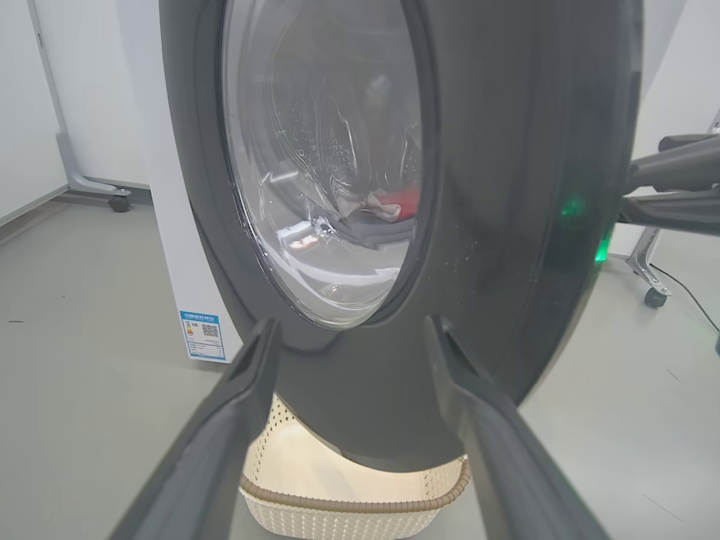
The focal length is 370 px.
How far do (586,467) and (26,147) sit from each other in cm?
136.1

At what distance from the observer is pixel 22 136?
838mm

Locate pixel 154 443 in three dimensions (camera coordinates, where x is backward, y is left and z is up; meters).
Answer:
(-0.485, 0.284, -0.241)

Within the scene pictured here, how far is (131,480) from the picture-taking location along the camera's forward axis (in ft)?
1.45

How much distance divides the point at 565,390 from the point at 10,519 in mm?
866

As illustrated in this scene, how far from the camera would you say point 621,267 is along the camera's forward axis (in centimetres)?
110.8

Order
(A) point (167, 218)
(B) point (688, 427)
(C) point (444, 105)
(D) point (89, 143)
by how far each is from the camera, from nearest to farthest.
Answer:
(C) point (444, 105) < (A) point (167, 218) < (B) point (688, 427) < (D) point (89, 143)

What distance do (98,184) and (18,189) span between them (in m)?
0.20

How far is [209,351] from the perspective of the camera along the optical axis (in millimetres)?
548

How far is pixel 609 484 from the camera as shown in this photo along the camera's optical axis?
55.9 cm

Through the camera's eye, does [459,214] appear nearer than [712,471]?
Yes

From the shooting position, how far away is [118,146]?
974mm

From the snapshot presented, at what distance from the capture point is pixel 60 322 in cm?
60.9

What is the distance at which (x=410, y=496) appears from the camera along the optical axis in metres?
0.45

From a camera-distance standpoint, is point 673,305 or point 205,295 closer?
point 205,295

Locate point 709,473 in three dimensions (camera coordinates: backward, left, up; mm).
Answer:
(-586, -584, -340)

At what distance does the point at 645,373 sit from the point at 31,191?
1.50 meters
